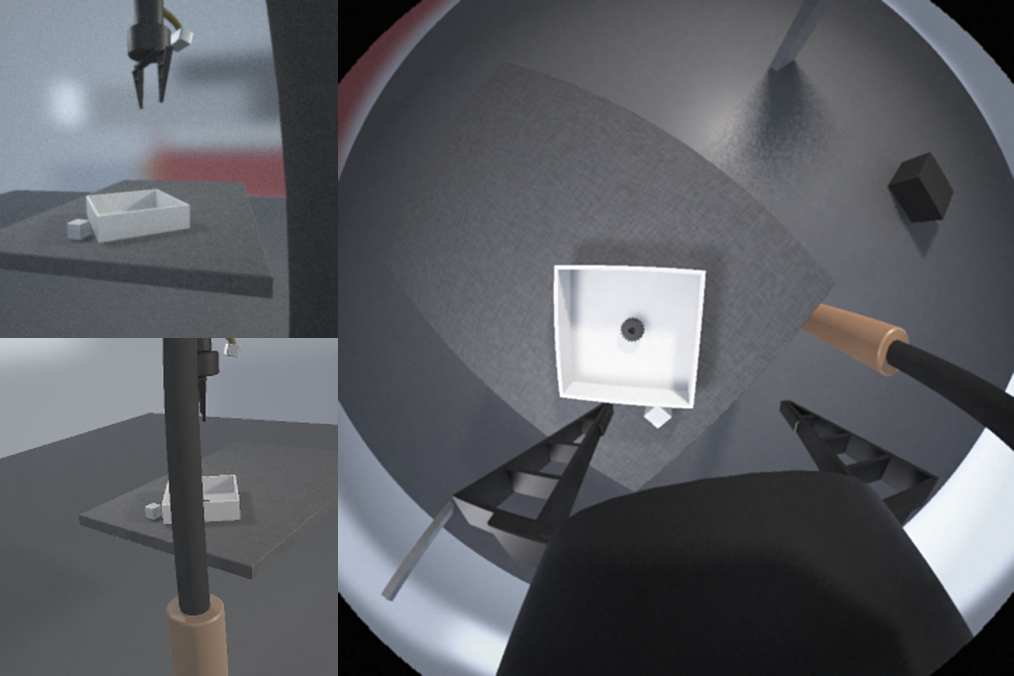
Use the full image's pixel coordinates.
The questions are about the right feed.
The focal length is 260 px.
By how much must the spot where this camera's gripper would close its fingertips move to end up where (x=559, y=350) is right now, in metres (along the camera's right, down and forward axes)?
(-0.162, -0.019, 0.191)

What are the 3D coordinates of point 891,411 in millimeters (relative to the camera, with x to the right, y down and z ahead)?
(1614, 547, 1450)

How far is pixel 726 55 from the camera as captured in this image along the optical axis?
0.871 m

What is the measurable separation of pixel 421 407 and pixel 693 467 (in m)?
2.318

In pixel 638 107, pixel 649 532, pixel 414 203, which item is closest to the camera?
pixel 649 532

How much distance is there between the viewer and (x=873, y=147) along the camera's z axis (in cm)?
99.6

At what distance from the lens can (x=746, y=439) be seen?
4.781ft

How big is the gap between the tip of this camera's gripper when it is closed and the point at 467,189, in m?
0.493

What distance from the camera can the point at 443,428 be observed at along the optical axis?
1.483m

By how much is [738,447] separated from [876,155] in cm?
205.1

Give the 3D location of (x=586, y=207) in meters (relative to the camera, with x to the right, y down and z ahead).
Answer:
(-0.123, -0.177, 0.315)

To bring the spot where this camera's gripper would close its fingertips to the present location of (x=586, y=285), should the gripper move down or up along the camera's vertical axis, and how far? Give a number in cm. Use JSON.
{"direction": "up", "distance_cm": 10.7}

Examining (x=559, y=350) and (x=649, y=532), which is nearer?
(x=649, y=532)

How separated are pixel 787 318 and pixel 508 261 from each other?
1.390 feet

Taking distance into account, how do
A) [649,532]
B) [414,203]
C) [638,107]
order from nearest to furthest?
[649,532]
[414,203]
[638,107]

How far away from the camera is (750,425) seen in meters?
1.433

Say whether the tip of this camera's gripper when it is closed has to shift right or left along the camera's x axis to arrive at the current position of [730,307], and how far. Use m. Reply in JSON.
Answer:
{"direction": "right", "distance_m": 0.064}

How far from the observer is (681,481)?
1540 mm

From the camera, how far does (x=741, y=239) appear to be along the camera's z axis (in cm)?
32.8

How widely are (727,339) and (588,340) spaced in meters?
0.196

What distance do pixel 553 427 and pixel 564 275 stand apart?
0.261 meters

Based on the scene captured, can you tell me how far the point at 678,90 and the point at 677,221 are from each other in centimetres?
133.1

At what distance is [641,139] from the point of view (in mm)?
290

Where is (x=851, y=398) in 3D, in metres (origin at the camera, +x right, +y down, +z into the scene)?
(1.138, 0.395, 1.407)

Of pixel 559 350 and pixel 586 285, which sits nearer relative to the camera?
pixel 559 350

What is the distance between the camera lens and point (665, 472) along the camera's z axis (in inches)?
59.81
